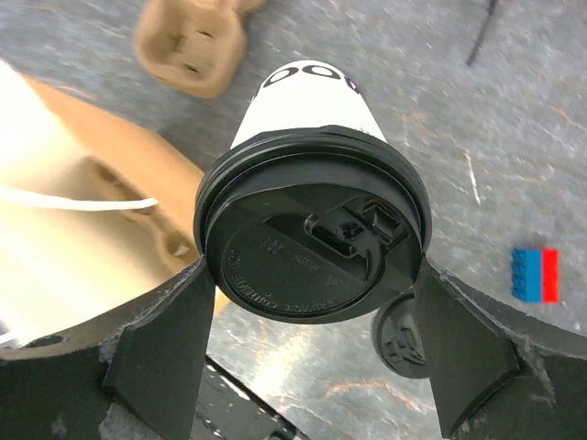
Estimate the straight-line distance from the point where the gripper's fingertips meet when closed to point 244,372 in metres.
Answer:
0.412

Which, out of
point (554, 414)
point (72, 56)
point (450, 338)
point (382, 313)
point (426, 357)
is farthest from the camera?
point (72, 56)

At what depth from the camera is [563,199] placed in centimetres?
47.4

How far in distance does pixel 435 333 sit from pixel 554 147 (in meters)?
0.473

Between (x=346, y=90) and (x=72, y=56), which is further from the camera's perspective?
(x=72, y=56)

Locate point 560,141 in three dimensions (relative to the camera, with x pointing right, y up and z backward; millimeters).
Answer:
(336, 99, -474)

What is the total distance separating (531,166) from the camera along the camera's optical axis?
477 millimetres

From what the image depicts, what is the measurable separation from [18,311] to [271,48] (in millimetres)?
396

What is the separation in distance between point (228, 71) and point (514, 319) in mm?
431

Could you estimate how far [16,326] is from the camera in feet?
0.832

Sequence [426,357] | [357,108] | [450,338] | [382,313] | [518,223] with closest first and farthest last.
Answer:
1. [450,338]
2. [426,357]
3. [357,108]
4. [382,313]
5. [518,223]

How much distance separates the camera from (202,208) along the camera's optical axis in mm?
136

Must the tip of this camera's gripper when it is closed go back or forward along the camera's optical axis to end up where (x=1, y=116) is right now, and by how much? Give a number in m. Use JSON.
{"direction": "forward", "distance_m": 0.113}

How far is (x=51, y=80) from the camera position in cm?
53.0

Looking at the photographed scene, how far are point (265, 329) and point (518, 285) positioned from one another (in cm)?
31.9

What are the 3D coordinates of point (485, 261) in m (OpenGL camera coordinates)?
(0.243, -0.053, -0.484)

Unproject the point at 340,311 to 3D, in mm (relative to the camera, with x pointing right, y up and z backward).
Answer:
(18, -34, -146)

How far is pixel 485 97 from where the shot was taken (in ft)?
1.578

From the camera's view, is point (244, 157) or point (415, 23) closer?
point (244, 157)

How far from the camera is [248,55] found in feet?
1.663

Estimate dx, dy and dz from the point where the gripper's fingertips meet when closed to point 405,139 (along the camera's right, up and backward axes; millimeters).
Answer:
(133, 118, -341)

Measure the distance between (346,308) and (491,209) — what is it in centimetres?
41.0

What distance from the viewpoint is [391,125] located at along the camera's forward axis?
49.2 centimetres

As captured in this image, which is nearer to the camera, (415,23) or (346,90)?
(346,90)

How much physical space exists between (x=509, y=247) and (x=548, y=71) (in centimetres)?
22.8

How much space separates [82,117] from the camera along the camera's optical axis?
0.984ft

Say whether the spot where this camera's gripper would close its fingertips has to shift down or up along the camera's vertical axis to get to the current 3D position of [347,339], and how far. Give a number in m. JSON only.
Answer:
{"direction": "down", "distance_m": 0.135}
